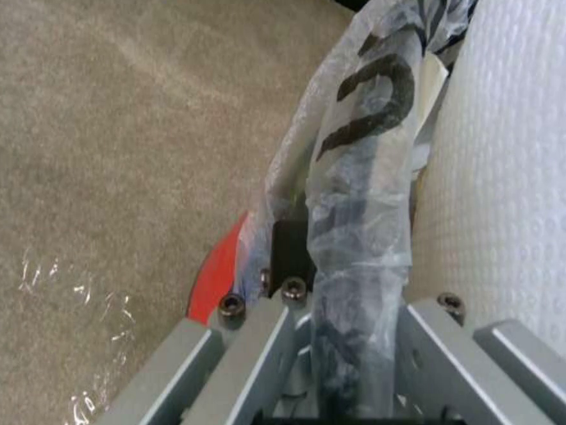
Query: what's the real distance point [488, 374] to point [179, 264]
Report lengths in centimeters. Roughly is fine.
Result: 41 cm
Query: What's the 3D distance point [160, 233] to point [443, 332] in centimeters? Roughly is fine.
Result: 42 cm
Query: From where this photo was taken, how far away is point [510, 151] in centimeters? Roughly is fine.
Result: 11 cm
